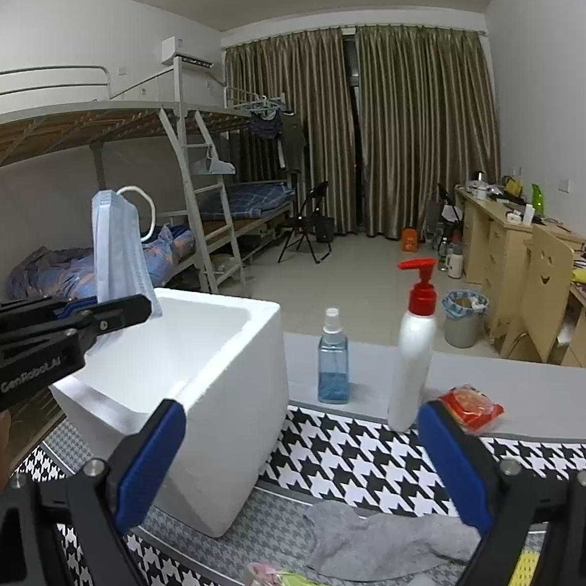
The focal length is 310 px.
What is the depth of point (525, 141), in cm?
187.8
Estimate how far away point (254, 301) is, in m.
0.293
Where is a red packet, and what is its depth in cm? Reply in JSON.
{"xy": [472, 405], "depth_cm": 32.6}
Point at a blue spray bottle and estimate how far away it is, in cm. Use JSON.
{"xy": [333, 362], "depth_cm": 36.1}
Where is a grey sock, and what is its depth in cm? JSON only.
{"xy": [381, 538], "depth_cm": 21.5}
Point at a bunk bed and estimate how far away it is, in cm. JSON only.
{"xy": [99, 176], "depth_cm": 197.5}
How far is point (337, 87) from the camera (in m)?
2.879
